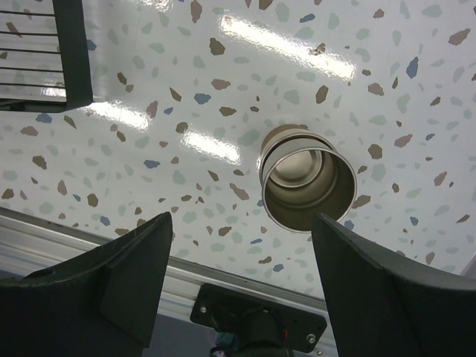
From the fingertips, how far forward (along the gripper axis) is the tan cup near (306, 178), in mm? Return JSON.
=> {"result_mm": 124}
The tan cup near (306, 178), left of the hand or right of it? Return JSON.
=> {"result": "right"}
